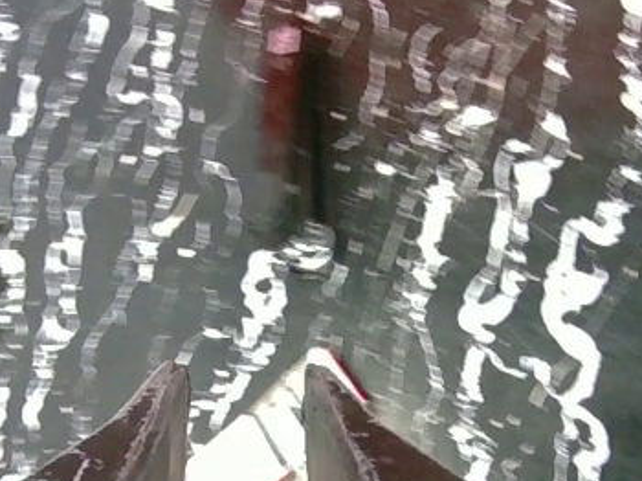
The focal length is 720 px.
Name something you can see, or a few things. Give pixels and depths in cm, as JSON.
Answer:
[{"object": "slim black stapler", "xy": [298, 136], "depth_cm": 38.8}, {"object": "red-and-white box", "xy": [250, 459], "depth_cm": 38.7}]

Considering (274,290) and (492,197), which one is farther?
(274,290)

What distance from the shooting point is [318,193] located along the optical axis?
417 mm

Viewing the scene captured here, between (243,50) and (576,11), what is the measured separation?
20.5 centimetres

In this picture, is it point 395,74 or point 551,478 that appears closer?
point 551,478

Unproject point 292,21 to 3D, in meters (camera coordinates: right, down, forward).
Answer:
(-0.019, -0.141, 0.475)

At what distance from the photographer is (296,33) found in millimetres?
424

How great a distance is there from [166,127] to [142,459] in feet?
1.398

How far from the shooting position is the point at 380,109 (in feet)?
1.414

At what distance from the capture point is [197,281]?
0.447 metres

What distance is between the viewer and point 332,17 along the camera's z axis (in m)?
0.463

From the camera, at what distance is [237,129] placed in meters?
0.468

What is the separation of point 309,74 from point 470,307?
0.525 feet

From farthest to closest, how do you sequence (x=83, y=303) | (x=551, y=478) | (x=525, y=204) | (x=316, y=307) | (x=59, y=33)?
1. (x=59, y=33)
2. (x=83, y=303)
3. (x=316, y=307)
4. (x=525, y=204)
5. (x=551, y=478)

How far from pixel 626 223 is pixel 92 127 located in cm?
36.2

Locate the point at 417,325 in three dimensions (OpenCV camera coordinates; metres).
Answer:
(0.050, 0.045, 0.384)

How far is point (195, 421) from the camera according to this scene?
1.378ft

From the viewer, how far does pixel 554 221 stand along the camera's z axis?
372 mm
